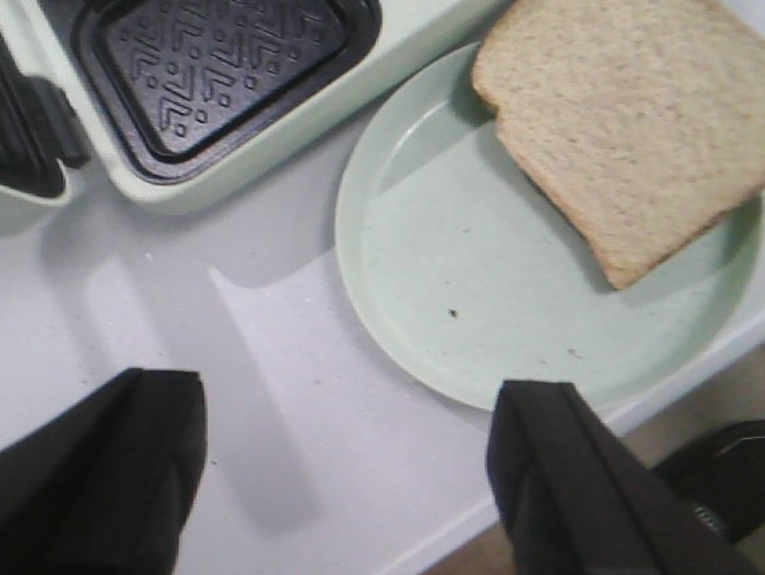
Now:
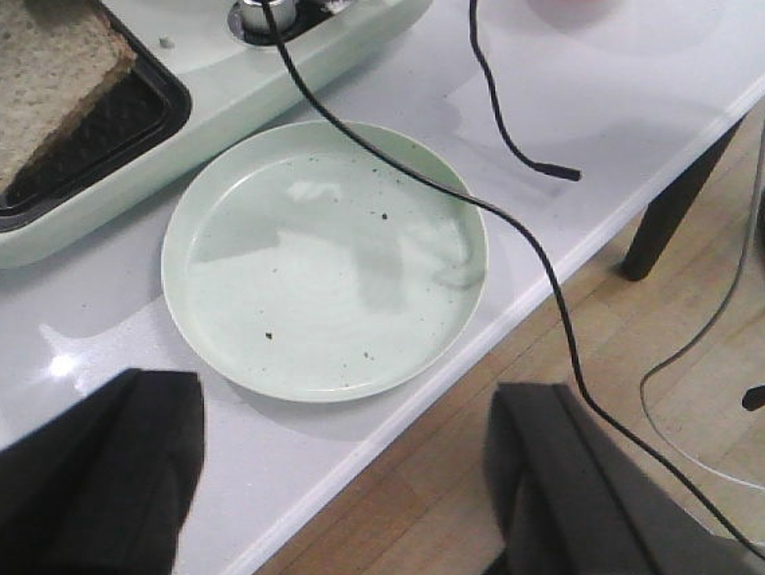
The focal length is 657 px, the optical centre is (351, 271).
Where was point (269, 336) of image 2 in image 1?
[453, 314]
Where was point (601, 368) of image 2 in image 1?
out of view
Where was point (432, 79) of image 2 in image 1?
out of view
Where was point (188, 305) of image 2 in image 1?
[364, 267]
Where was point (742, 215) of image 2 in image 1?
out of view
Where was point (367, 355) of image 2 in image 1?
[573, 352]
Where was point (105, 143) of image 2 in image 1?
[278, 71]
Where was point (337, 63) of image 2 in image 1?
out of view
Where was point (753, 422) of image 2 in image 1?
out of view
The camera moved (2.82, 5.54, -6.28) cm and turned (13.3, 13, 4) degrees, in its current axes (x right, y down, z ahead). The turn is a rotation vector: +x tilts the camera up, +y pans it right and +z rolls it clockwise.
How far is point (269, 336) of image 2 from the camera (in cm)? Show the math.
Match in image 1: (453, 314)
Lens distortion: small
Corrected for the turn = (453, 314) rotated by (-13.3, -13, -4) degrees = (312, 469)
Parallax in y = 469 - 336 = 133 px
Pixels from centre = 469 - 271 = 198 px
Depth = (focal length × move down - pixels from centre × move ahead) / parallax = (657 × 5.54 - 198 × (-6.28)) / 133 = (3639.78 - (-1243.44)) / 133 = 4883.22 / 133 = 36.7 cm
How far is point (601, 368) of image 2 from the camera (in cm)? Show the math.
Match in image 1: out of view, so can't triangulate
Depth by eye ≈ 115.8 cm
